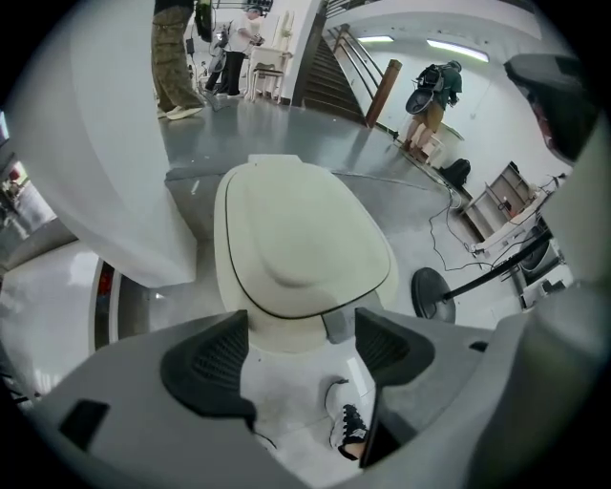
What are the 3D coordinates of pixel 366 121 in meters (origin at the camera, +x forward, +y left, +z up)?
(1.987, -1.090, 2.130)

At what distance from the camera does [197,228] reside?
17.87 inches

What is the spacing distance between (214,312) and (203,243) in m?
0.281

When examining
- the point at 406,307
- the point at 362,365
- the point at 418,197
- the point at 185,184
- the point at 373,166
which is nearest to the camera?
the point at 185,184

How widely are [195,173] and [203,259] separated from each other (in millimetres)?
315

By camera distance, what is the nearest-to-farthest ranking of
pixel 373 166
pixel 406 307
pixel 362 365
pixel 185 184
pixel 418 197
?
pixel 185 184 → pixel 362 365 → pixel 406 307 → pixel 373 166 → pixel 418 197

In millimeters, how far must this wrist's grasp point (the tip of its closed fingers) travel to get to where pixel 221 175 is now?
411

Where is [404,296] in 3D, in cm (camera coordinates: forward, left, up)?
(59.7, -48.9, -26.9)

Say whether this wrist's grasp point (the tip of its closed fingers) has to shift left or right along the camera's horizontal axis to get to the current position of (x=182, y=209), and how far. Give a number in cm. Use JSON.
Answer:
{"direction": "left", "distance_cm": 39.1}

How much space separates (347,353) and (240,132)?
106.2cm

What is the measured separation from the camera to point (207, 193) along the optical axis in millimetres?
365

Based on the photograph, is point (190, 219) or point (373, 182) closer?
point (190, 219)

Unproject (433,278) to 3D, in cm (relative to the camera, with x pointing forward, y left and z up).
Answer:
(67.0, -76.8, -21.7)

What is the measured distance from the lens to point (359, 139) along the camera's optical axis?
104.1 cm

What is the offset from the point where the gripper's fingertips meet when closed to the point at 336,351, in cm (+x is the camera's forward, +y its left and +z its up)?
(31.1, -10.3, -32.9)

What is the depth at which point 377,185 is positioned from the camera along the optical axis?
2.006 feet

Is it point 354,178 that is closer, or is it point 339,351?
point 339,351

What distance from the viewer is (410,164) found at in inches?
43.30

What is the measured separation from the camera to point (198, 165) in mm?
350

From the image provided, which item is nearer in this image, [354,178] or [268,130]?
[354,178]

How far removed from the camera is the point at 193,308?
383mm

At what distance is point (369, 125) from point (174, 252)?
3100 millimetres

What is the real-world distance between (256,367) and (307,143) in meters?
0.938

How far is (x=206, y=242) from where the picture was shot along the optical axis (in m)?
0.522

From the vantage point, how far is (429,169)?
1.429m

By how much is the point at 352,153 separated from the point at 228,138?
0.646 meters

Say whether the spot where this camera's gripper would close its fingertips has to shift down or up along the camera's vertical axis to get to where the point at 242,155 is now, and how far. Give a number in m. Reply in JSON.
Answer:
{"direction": "up", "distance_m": 0.355}
